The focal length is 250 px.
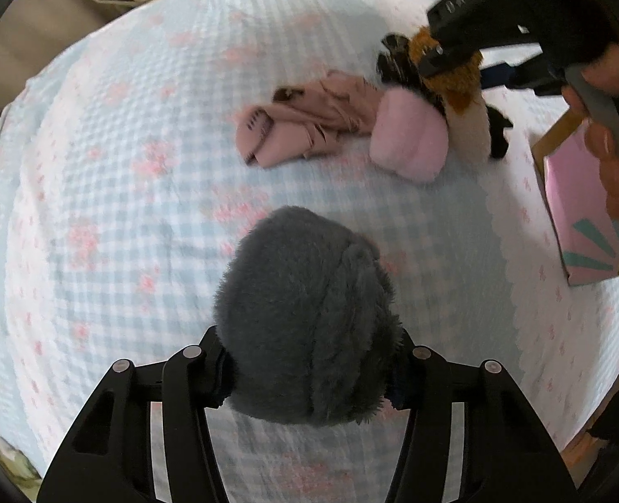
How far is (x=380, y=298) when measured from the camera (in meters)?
0.079

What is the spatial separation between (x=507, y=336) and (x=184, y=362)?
0.215 m

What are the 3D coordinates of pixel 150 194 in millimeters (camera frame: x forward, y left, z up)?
(164, 123, 43)

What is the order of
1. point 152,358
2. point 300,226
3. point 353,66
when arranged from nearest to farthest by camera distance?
point 300,226 → point 152,358 → point 353,66

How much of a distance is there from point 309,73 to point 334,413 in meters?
0.250

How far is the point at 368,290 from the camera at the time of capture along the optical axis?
0.253 ft

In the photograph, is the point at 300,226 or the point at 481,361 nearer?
the point at 300,226

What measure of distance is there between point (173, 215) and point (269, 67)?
165 millimetres

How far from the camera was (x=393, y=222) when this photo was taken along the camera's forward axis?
6.51 inches

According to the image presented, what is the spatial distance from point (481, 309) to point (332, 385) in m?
0.146

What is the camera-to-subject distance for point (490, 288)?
157 millimetres

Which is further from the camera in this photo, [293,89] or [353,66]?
[353,66]

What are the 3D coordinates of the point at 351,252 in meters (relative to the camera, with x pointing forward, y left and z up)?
(0.082, -0.014, 0.000)

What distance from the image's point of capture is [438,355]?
73 mm

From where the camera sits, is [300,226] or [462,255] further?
[462,255]

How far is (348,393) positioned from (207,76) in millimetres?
273

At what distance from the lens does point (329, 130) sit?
0.176 meters

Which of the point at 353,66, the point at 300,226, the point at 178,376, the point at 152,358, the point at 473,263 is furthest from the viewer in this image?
the point at 353,66

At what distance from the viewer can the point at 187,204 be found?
0.163 m

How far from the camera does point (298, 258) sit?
8.0 cm

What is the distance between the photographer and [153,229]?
0.158 m

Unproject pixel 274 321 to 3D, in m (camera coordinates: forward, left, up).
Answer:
(0.075, 0.011, -0.021)

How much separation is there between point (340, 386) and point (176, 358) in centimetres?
5.4
